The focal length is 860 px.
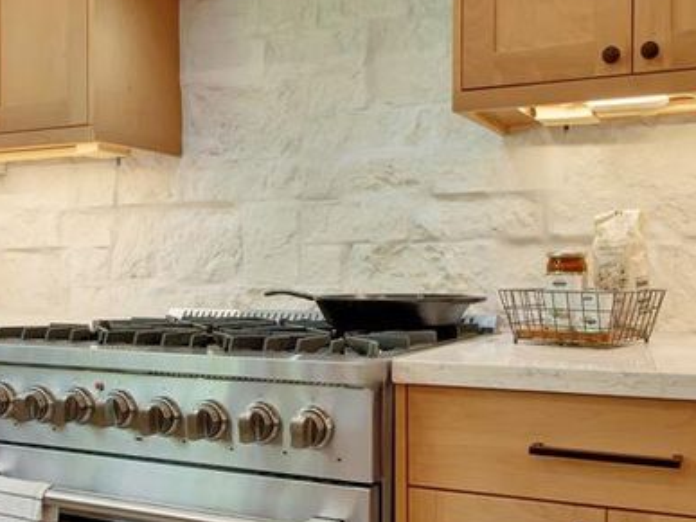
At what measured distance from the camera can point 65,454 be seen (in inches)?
66.8

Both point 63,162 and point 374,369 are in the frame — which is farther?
point 63,162

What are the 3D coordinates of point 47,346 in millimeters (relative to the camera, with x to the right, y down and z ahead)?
(-583, 168, 1723)

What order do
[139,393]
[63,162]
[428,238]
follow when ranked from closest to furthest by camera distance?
[139,393] < [428,238] < [63,162]

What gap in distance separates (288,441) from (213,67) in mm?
1307

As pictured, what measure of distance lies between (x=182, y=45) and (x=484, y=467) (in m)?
1.60

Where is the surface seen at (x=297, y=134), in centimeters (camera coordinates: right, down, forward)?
(-13, -33, 229)

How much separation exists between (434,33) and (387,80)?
0.17 m

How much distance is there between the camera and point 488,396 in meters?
1.37

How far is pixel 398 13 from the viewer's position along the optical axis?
7.07 ft

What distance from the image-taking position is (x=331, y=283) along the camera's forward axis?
7.32 feet

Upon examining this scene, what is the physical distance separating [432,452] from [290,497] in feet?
0.84

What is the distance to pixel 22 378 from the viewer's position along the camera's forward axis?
1.75m

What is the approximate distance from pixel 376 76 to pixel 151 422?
107 centimetres

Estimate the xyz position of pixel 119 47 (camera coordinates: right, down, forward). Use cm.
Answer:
(-58, -55, 227)

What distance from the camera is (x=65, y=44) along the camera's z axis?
2.23 metres

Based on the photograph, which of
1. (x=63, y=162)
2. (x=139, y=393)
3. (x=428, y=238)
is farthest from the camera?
(x=63, y=162)

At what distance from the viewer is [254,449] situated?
58.9 inches

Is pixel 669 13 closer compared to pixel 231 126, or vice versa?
pixel 669 13

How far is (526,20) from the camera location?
165cm

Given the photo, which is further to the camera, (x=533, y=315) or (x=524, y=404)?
(x=533, y=315)

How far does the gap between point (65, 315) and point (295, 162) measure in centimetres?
84

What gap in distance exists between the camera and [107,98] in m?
2.24
